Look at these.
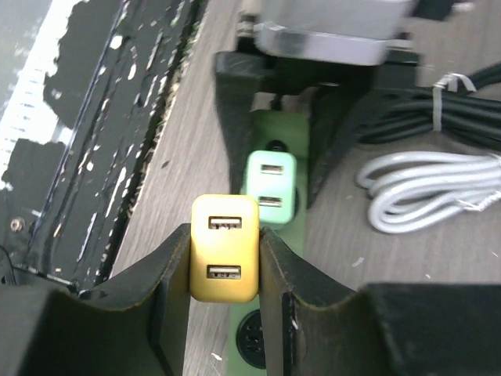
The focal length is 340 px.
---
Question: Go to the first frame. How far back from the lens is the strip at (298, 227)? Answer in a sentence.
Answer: The strip at (298, 227) is at a depth of 23 cm.

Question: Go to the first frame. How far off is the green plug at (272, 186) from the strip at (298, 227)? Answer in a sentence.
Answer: The direct distance between the strip at (298, 227) and the green plug at (272, 186) works out to 6 cm.

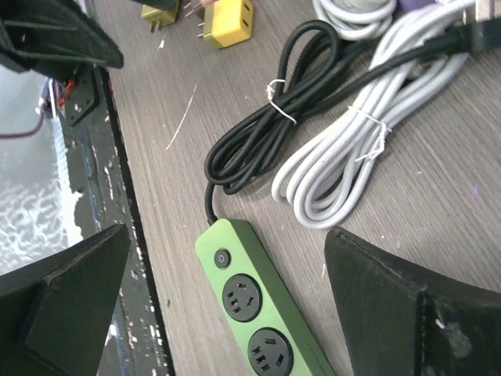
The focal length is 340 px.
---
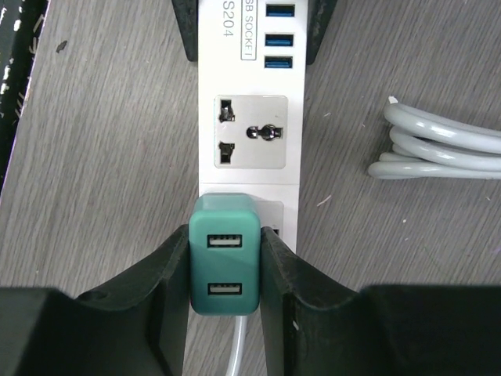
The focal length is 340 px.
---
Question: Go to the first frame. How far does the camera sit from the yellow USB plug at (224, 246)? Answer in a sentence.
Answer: Along the camera's viewing axis, the yellow USB plug at (224, 246) is 12 cm out.

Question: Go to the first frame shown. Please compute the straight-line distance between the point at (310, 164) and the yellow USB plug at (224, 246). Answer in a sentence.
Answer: The direct distance between the point at (310, 164) and the yellow USB plug at (224, 246) works out to 13 cm.

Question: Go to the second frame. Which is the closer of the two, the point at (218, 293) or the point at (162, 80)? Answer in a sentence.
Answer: Out of the point at (218, 293) and the point at (162, 80), closest to the camera is the point at (218, 293).

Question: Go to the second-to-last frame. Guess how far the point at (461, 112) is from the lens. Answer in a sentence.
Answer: From the look of it, the point at (461, 112) is 23 cm from the camera.

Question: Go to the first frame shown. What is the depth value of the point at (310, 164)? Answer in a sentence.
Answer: Seen from the camera, the point at (310, 164) lies at a depth of 24 cm.

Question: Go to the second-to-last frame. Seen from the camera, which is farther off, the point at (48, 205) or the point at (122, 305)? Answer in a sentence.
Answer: Measured from the camera, the farther of the point at (48, 205) and the point at (122, 305) is the point at (48, 205).

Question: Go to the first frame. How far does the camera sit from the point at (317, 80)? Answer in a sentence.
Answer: The point at (317, 80) is at a depth of 20 cm.

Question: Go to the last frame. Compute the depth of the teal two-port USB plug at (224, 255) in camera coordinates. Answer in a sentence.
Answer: The range from the camera to the teal two-port USB plug at (224, 255) is 12 cm.

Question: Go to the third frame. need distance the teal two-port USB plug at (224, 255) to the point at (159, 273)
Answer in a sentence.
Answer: From the teal two-port USB plug at (224, 255) to the point at (159, 273) it is 3 cm.

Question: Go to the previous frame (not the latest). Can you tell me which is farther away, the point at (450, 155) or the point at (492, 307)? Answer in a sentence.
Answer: Seen from the camera, of the point at (450, 155) and the point at (492, 307) the further one is the point at (450, 155).

